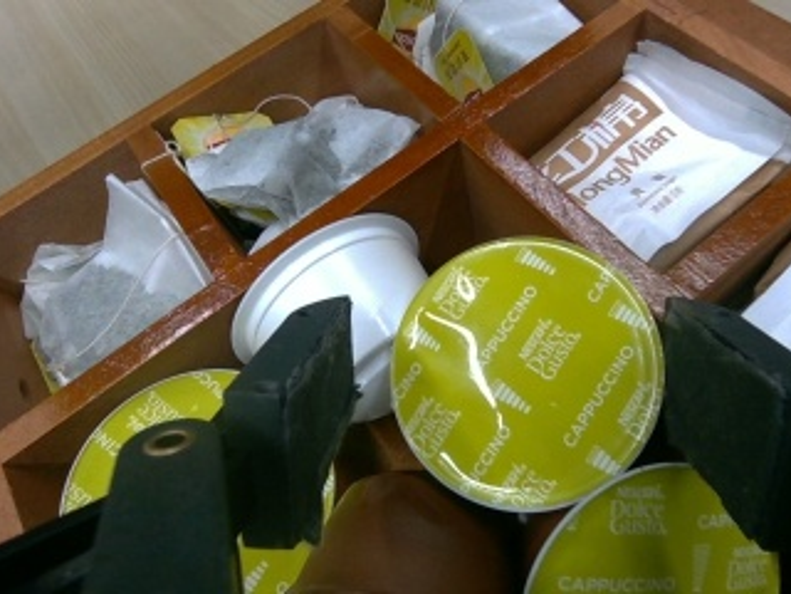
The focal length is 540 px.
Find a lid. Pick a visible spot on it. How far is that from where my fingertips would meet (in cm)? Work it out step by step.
Where the fingertips would meet: at (501, 328), depth ≈ 11.2 cm
Lid: at (527, 372), depth ≈ 10.3 cm
Forward = object depth − fingertip depth = 10.3 − 11.2 = -0.9 cm
Right of the fingertips ≈ 0.4 cm
Down from the fingertips ≈ 0.8 cm
Straight-line distance = √(forward² + right² + down²) = √((-0.9)² + 0.4² + 0.8²) = 1.3 cm
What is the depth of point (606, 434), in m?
0.098
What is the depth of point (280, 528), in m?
0.069
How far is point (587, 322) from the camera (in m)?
0.104
